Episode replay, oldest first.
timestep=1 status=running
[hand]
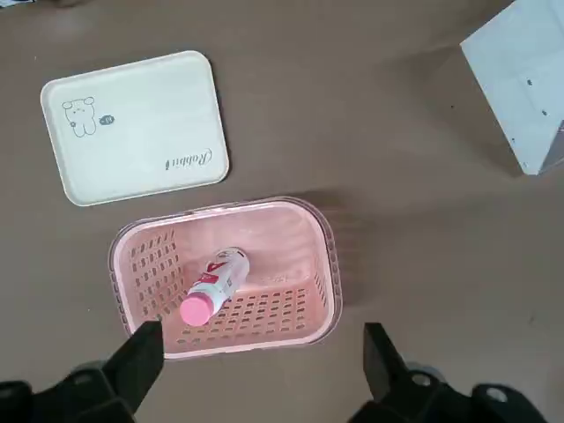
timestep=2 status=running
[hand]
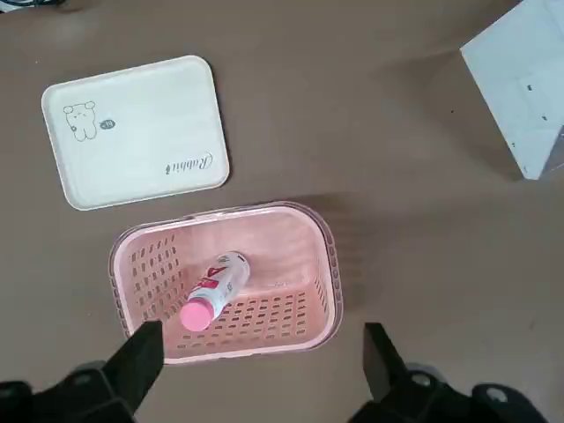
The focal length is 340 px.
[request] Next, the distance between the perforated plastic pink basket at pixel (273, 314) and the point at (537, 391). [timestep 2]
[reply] 500 millimetres
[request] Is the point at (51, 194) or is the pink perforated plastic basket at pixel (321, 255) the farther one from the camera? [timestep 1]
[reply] the point at (51, 194)
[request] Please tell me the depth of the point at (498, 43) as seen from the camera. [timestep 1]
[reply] 451 millimetres
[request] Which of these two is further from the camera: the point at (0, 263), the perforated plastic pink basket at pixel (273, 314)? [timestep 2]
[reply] the point at (0, 263)
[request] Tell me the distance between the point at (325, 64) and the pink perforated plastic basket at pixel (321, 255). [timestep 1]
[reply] 323 millimetres
